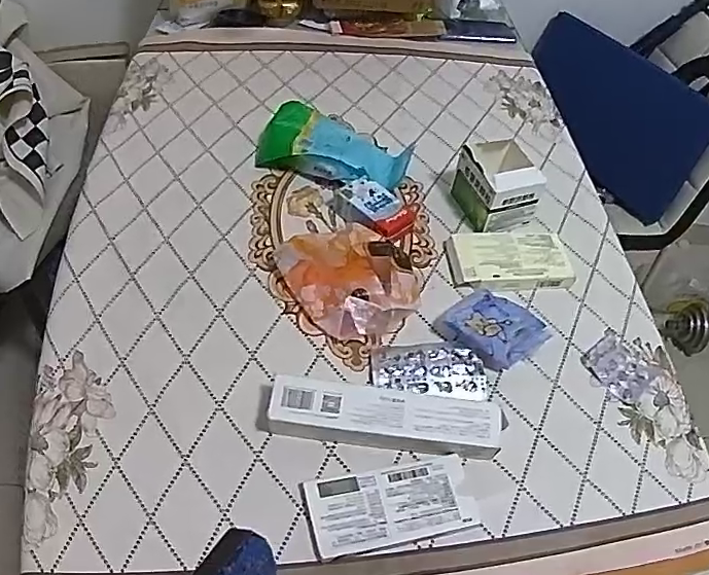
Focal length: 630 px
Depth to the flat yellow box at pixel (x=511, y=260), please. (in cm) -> 67.8 cm, roughly.
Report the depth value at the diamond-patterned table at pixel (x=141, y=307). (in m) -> Looks like 0.594 m.
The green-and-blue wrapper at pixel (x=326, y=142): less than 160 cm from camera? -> Yes
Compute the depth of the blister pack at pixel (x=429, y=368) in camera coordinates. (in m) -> That's 0.580 m.
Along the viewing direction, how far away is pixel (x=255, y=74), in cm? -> 86.7 cm or so.
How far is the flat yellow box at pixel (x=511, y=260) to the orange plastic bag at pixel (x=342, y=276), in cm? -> Somewhere around 18.7 cm.
